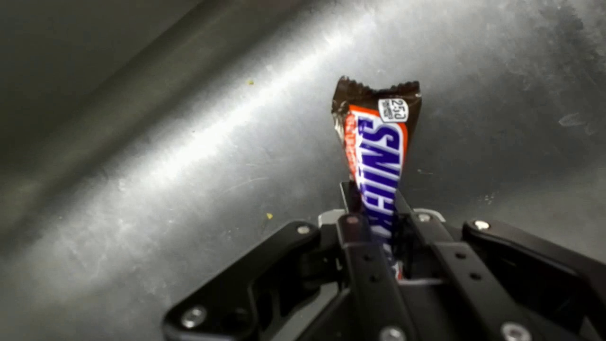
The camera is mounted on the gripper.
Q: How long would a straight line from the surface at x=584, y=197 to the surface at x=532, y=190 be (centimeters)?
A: 3
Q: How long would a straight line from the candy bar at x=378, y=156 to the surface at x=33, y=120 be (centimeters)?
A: 17
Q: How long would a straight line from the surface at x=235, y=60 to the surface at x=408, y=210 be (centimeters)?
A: 13
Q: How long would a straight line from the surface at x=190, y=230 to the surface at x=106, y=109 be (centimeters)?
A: 9
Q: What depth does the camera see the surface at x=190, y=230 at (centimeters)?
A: 22
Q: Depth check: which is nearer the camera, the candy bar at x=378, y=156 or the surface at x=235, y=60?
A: candy bar at x=378, y=156
